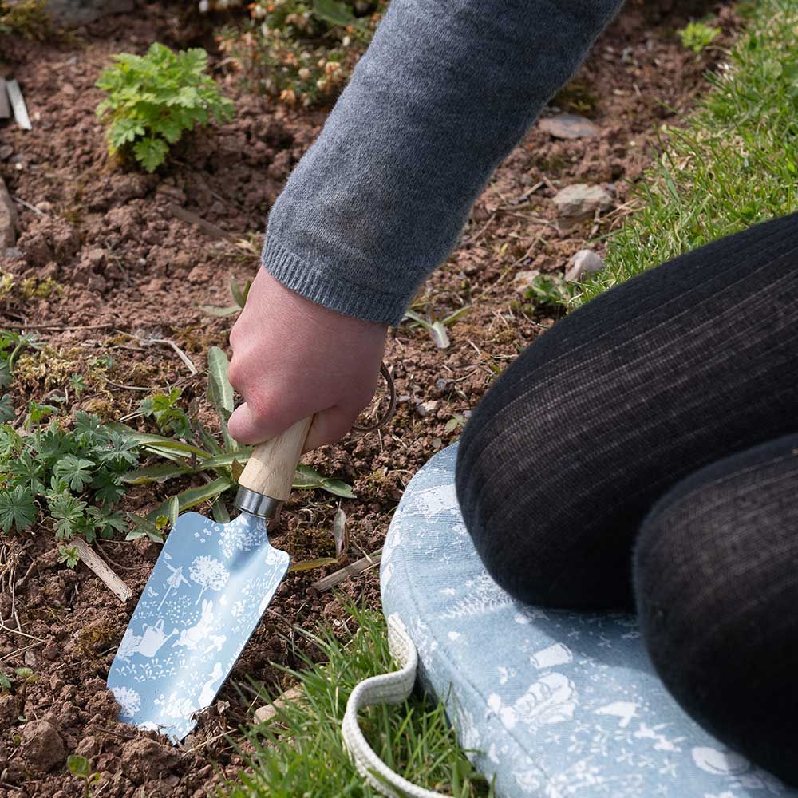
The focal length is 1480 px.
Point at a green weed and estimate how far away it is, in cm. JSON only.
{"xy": [157, 101], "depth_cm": 114.3}
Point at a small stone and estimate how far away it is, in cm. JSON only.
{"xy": [569, 127], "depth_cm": 127.5}
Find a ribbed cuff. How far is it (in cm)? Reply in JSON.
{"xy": [330, 288], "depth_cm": 78.9}
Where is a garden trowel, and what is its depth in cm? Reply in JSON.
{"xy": [206, 599], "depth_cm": 90.8}
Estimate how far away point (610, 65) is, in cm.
136.7
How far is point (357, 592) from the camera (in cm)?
92.8
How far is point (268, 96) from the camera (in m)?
1.287
